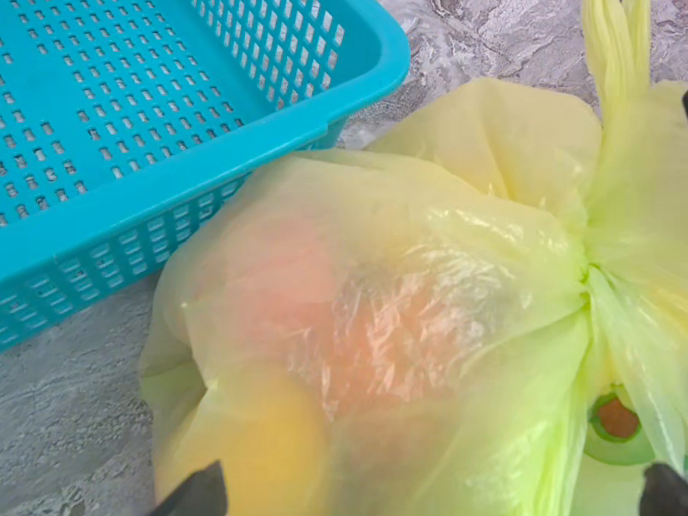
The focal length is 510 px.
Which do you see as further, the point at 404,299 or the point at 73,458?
the point at 73,458

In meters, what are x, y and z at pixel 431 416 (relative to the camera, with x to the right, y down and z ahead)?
(0.025, 0.040, 0.143)

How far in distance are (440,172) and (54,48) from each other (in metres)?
0.29

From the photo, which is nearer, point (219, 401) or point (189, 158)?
point (219, 401)

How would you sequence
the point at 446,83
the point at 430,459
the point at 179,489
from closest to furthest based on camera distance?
1. the point at 179,489
2. the point at 430,459
3. the point at 446,83

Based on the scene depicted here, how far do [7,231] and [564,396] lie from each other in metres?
0.17

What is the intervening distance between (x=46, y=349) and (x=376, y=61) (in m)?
0.19

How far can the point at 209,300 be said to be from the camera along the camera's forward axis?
0.18 metres

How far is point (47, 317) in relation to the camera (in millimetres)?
248

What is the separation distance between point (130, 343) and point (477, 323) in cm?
18.0

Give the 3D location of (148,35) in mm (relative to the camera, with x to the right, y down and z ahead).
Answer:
(-128, -142, 357)

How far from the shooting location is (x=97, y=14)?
1.189ft

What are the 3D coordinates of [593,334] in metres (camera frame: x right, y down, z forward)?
(0.080, 0.023, 0.154)

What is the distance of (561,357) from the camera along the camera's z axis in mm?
149

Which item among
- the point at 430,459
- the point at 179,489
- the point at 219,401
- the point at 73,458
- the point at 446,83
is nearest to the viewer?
the point at 179,489

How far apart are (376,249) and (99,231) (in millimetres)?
87

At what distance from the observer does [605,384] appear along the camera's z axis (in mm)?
156

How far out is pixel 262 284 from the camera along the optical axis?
16.9 centimetres

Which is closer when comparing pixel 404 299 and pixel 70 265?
pixel 404 299

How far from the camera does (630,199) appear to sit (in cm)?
16.3

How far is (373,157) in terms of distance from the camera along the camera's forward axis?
0.617 ft

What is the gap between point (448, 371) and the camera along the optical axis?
14.4cm

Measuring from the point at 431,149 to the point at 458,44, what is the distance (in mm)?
235
